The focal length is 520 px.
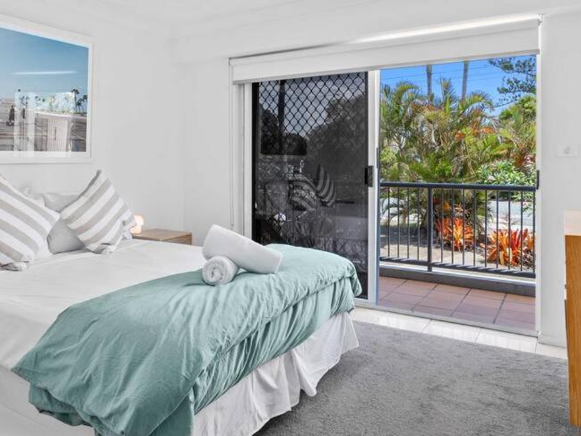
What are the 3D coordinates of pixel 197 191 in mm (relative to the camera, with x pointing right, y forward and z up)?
(-928, 5065, 266)

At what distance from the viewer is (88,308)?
79.1 inches

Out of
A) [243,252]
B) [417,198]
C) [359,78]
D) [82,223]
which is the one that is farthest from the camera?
[417,198]

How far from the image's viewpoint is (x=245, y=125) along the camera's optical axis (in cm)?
485

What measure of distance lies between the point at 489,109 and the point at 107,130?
14.5 ft

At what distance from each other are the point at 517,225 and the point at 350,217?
2.23m

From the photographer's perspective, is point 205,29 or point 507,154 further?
point 507,154

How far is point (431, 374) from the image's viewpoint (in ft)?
10.2

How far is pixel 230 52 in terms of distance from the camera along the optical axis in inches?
181

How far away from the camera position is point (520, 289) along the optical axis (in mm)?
5125

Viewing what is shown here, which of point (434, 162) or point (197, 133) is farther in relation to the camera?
point (434, 162)

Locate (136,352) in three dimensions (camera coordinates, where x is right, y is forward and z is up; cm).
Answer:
(-53, 175, -46)

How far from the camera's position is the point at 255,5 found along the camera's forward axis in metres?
4.20

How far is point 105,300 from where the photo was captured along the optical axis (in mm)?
2096

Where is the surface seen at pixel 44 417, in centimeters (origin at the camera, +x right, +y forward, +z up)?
(-97, 201, -79)

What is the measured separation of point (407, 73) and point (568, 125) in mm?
3121

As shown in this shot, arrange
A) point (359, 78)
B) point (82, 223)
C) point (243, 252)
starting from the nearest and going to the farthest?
point (243, 252) < point (82, 223) < point (359, 78)

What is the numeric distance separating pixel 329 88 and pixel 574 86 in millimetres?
1784

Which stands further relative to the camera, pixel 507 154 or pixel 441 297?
pixel 507 154

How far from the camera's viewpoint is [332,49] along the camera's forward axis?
4180 mm

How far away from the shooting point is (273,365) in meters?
2.43

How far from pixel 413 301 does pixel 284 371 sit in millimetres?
2487

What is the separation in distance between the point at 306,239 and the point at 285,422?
7.85ft
